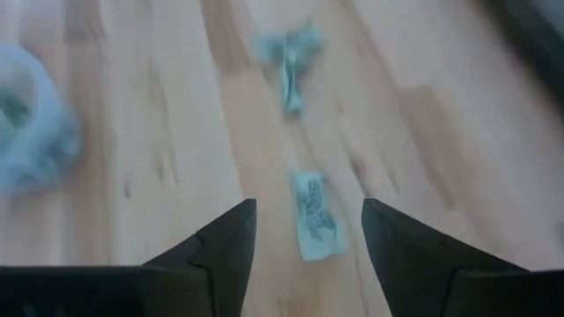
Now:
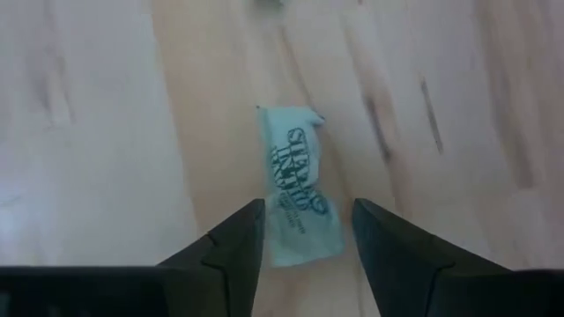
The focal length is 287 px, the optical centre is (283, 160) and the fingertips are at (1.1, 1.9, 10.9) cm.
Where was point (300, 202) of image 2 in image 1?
[317, 222]
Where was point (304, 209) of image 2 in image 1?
[320, 226]
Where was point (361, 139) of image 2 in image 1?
[351, 187]
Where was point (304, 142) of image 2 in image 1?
[317, 189]
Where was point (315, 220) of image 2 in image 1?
[327, 232]
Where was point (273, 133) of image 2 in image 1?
[299, 185]
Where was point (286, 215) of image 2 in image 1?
[310, 230]
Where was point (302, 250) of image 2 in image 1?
[321, 250]
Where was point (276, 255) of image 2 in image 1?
[306, 253]
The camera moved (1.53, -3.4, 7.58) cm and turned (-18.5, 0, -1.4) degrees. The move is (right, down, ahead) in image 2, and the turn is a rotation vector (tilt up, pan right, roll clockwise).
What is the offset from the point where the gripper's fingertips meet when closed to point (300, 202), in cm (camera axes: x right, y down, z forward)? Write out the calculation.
Same point in image 1: (317, 222)
Lens distortion: small
With the camera's turn undone = (317, 222) rotated by (18.5, 0, 1.4) degrees = (316, 129)
Disparity in y = 129 - 202 = -73 px
Pixels from centre = 129 - 160 = -31 px
Depth = (focal length * move down - pixels from centre * move ahead) / disparity = (287 * (-3.4) - (-31) * 7.58) / (-73) = (-975.8 - (-234.98)) / (-73) = -740.82 / (-73) = 10.1 cm
Right of the camera = (x - centre x) * depth / focal length = (300 - 283) * 10.1 / 287 = 0.6 cm
Down from the camera = (y - centre y) * depth / focal length = (202 - 160) * 10.1 / 287 = 1.5 cm
Offset = (right, down, depth) - fingertips = (0.6, 1.5, 10.1) - (1.1, 1.9, 10.9) = (-0.5, -0.4, -0.8) cm
If I closed now, would that point be between the fingertips? yes
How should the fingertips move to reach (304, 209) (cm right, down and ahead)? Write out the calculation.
Same point in image 1: (320, 226)
Lens distortion: small
With the camera's turn undone = (320, 226) rotated by (18.5, 0, 1.4) degrees = (319, 133)
Disparity in y = 133 - 209 = -76 px
Pixels from centre = 133 - 160 = -27 px
Depth = (focal length * move down - pixels from centre * move ahead) / disparity = (287 * (-3.4) - (-27) * 7.58) / (-76) = (-975.8 - (-204.66)) / (-76) = -771.14 / (-76) = 10.1 cm
Right of the camera = (x - centre x) * depth / focal length = (304 - 283) * 10.1 / 287 = 0.7 cm
Down from the camera = (y - centre y) * depth / focal length = (209 - 160) * 10.1 / 287 = 1.7 cm
Offset = (right, down, depth) - fingertips = (0.7, 1.7, 10.1) - (1.1, 1.9, 10.9) = (-0.4, -0.2, -0.8) cm
If I closed now, would that point be between the fingertips? yes
